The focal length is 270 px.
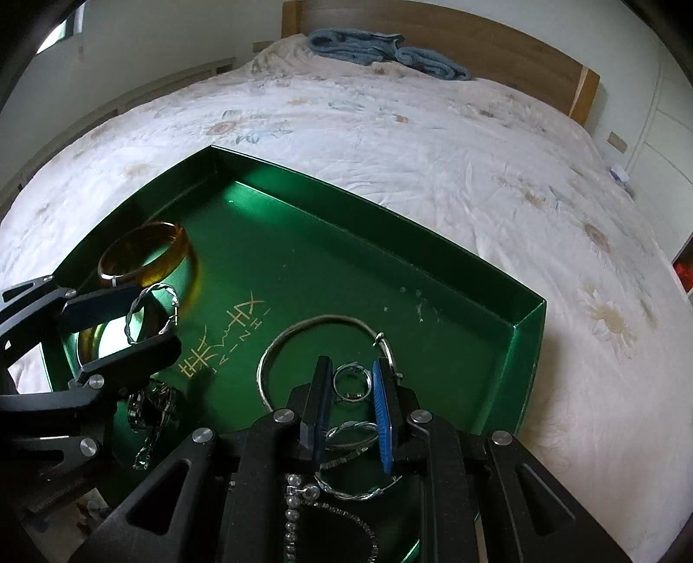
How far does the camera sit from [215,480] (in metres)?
0.05

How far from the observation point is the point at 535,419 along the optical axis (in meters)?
0.11

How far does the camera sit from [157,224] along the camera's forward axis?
16.0 cm

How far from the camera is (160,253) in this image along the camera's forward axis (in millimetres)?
161

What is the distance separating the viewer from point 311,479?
9.4 cm

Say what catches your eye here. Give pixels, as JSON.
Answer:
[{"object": "silver bangle", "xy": [325, 319]}, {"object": "small ring", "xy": [350, 368]}, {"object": "beaded chain", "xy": [289, 511]}]

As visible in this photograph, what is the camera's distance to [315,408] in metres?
0.08

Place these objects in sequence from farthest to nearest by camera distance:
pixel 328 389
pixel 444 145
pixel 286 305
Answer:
1. pixel 444 145
2. pixel 286 305
3. pixel 328 389

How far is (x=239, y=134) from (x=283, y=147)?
0.322 feet

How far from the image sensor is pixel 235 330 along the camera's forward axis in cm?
13.5

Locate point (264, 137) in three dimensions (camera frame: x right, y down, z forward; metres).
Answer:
(-0.115, -0.203, 0.289)

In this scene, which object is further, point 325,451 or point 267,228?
point 267,228

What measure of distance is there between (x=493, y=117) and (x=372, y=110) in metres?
0.48

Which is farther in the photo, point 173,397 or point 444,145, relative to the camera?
point 444,145

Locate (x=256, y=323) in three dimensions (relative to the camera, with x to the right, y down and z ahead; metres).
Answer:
(-0.053, 0.016, 0.139)

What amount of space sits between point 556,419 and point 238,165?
0.983 ft

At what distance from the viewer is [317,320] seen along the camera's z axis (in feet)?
0.47

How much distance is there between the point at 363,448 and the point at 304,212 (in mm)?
162
